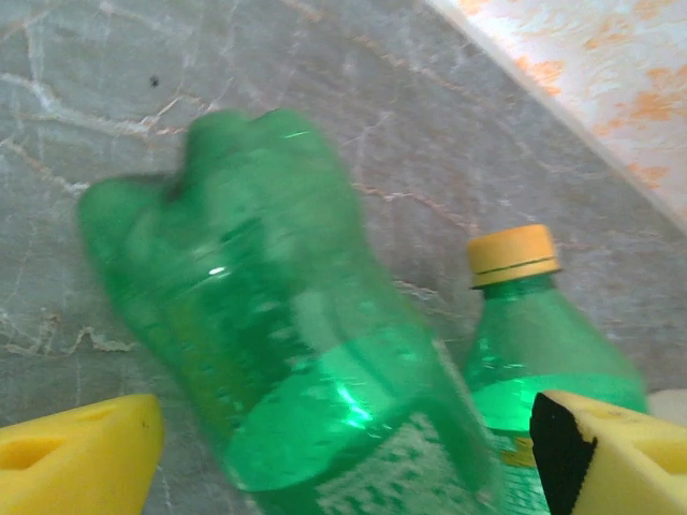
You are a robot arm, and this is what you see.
Is this statement true or false: the green bottle near [291, 343] is not to the right of the yellow cap near [514, 254]? Format: JSON Answer: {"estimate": "true"}
To push the green bottle near [291, 343] toward the yellow cap near [514, 254], should I put my hand on the left or right side of the green bottle near [291, 343], as seen from the camera? Format: JSON Answer: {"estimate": "left"}
At a constant speed, which of the yellow cap near [514, 254] or the green bottle near [291, 343] would the camera reach later if heading straight for it? Format: JSON Answer: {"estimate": "the yellow cap"}
